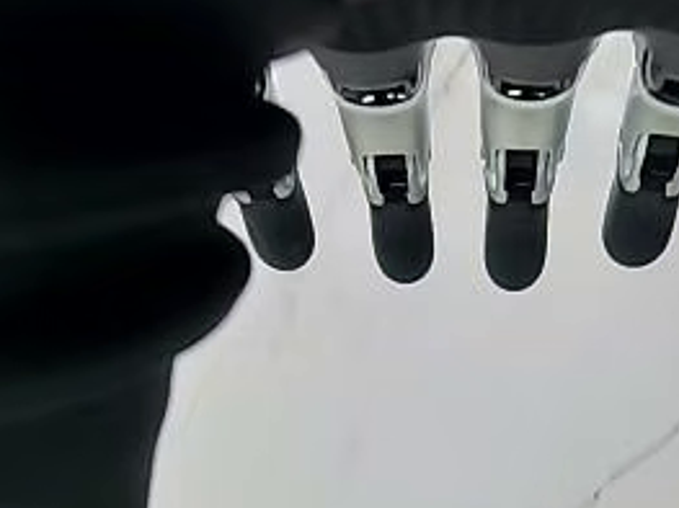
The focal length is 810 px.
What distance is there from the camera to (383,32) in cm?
9.7

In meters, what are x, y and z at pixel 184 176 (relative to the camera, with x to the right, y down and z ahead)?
(-0.011, -0.005, 0.062)

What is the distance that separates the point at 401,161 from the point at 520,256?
1.97 inches

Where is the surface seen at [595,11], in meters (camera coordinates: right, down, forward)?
(0.031, -0.029, 0.101)

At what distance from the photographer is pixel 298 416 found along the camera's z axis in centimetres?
85.3

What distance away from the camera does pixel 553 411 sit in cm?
79.8

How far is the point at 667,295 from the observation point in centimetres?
75.3

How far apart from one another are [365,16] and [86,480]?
0.178 feet

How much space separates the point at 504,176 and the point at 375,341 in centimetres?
64.8

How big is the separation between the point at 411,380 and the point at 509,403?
0.341 feet

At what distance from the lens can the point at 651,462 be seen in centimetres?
78.6

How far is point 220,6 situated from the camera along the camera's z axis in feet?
0.20

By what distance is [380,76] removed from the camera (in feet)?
0.42

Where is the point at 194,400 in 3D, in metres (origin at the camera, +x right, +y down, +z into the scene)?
(-0.153, 0.158, 0.876)

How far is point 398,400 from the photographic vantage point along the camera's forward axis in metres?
0.83

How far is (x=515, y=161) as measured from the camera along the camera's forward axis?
0.18m
